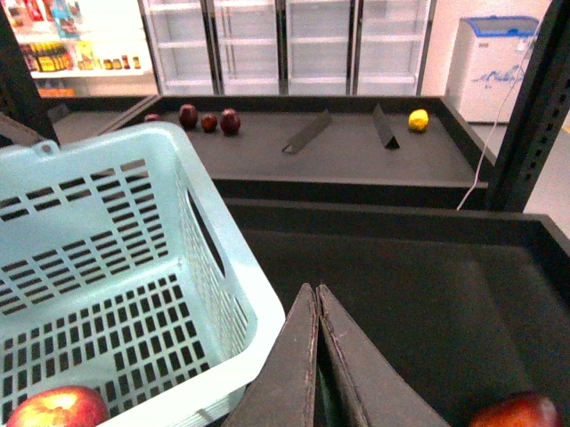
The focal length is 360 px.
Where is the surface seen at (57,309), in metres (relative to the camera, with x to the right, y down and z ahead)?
(-0.287, 0.115, 0.442)

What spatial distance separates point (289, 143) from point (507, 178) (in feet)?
2.170

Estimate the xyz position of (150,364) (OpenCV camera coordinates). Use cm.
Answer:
(-15.3, 16.7, 40.2)

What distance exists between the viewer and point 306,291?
92 mm

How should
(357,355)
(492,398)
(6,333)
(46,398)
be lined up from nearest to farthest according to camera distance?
(357,355) → (46,398) → (6,333) → (492,398)

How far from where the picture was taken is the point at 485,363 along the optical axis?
0.532 meters

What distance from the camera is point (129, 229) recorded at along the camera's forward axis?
438 mm

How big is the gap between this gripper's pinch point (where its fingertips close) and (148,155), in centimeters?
35.4

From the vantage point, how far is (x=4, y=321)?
0.416 m

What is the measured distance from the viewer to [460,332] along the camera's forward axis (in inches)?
22.89

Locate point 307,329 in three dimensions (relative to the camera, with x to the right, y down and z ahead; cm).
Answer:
(0.5, 2.5, 7.8)

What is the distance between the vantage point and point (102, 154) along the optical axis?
37.8 cm

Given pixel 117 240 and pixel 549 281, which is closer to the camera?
pixel 117 240

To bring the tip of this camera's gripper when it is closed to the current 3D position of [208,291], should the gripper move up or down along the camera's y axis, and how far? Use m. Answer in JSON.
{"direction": "down", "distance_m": 0.057}

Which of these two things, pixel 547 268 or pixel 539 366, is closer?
pixel 539 366

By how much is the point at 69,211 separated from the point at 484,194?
823mm

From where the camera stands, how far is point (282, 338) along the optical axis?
75 millimetres

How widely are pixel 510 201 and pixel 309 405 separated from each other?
836 mm

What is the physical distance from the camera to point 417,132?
127.0cm

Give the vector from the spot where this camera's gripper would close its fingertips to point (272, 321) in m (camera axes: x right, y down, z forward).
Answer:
(-0.015, 0.041, 0.118)

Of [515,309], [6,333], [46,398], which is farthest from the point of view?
[515,309]

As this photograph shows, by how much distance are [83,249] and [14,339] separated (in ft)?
0.441

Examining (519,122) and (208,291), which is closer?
(208,291)

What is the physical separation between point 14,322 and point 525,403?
620 millimetres

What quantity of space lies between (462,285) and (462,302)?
0.144ft

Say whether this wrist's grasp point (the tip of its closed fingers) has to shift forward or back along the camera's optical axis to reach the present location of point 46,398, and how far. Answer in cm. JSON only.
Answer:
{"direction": "forward", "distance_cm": 20.7}

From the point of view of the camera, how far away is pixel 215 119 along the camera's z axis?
1348 mm
